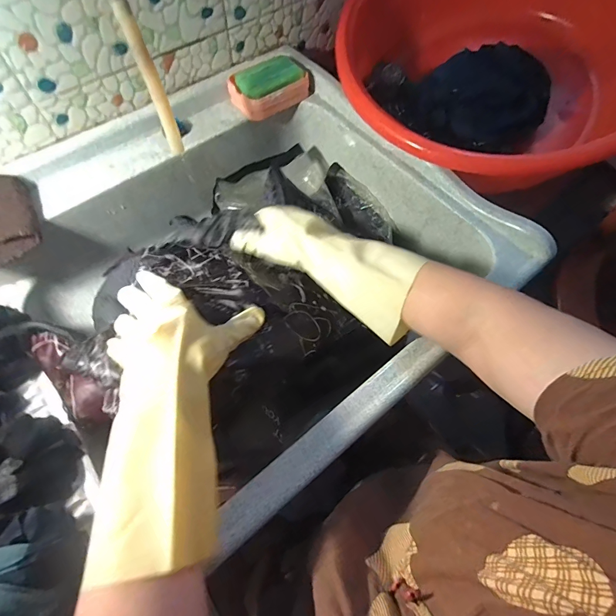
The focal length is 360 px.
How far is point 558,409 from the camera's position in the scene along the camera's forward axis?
0.775 ft

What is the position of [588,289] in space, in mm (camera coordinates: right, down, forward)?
(416, -27, 534)

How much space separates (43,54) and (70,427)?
44.2cm

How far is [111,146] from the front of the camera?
1.768ft

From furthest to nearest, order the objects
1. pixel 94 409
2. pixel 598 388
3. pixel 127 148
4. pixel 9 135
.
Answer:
pixel 127 148
pixel 9 135
pixel 94 409
pixel 598 388

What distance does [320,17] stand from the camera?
0.63 meters

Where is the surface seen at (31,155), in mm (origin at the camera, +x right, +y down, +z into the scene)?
(-377, -208, 491)

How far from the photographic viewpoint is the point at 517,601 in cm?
17.9

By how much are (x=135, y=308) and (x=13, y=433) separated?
6.58 inches

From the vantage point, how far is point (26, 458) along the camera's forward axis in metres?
0.35

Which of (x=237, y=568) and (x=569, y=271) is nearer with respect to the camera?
(x=237, y=568)

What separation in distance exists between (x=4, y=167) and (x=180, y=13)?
0.32 m

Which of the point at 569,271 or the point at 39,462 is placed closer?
the point at 39,462

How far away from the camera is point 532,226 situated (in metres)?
0.46

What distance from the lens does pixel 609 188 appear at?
0.77 meters

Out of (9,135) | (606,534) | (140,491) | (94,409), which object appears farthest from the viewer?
(9,135)

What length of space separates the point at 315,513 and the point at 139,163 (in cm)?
57.2

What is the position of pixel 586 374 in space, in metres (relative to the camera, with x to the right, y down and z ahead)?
(0.179, 0.043, 0.232)

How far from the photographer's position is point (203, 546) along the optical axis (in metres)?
0.26

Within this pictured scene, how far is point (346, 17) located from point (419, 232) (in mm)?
378

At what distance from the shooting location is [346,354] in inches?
21.54

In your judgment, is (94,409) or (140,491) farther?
(94,409)

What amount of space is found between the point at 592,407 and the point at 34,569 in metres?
0.42
